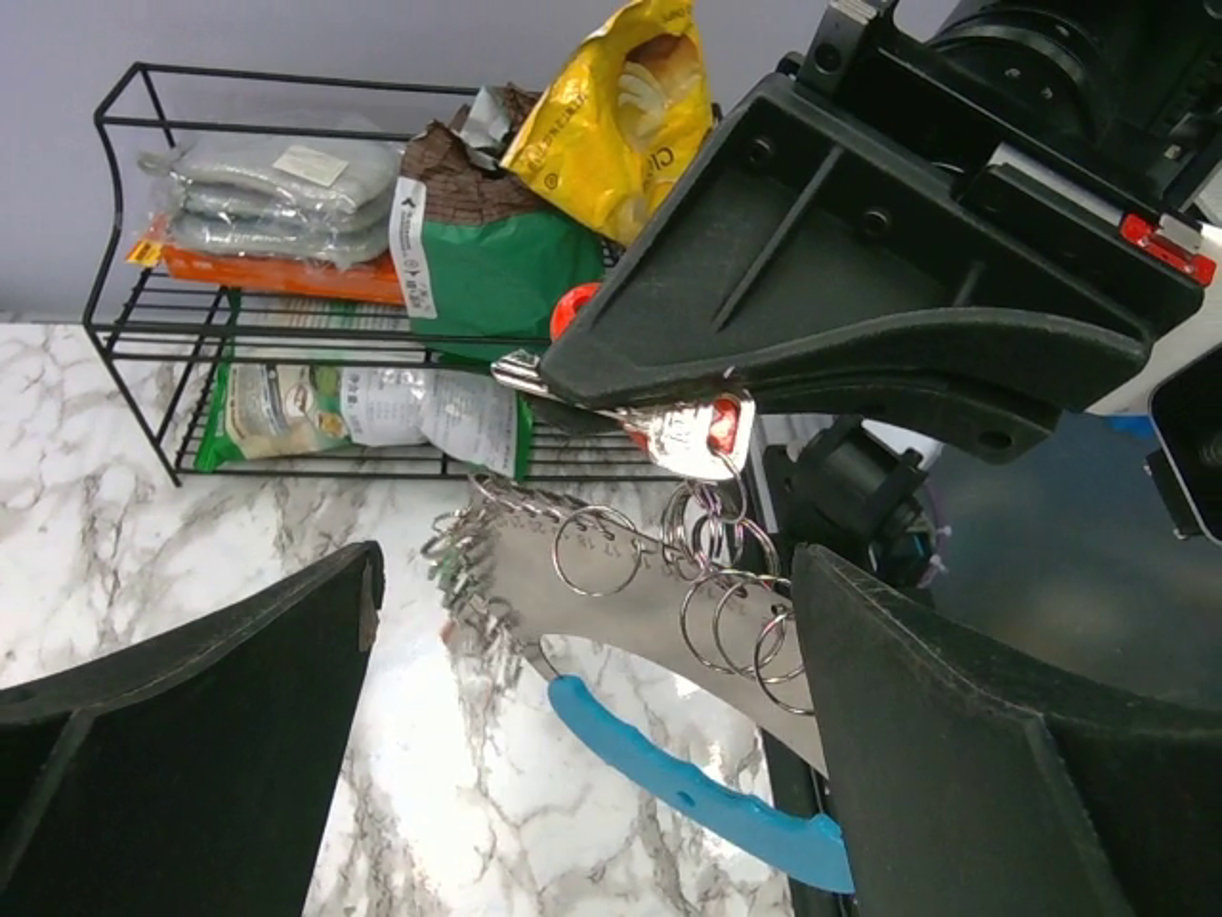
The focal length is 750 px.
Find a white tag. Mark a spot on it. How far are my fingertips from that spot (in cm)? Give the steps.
Where the fingertips would meet: pixel (584, 562), depth ≈ 14.9 cm
White tag: pixel (298, 161), depth ≈ 50.7 cm
Ahead = object depth - fingertip depth = 50.7 - 14.9 = 35.8 cm
Right of the fingertips ≈ -21.1 cm
Down from the fingertips ≈ -22.8 cm
Distance = sqrt(ahead^2 + right^2 + down^2) = sqrt(35.8^2 + (-21.1)^2 + (-22.8)^2) = 47.4 cm
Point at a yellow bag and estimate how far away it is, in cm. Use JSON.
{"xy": [621, 123], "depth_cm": 45.9}
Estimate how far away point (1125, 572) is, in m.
0.653
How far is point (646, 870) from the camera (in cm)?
47.9
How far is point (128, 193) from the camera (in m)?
0.589
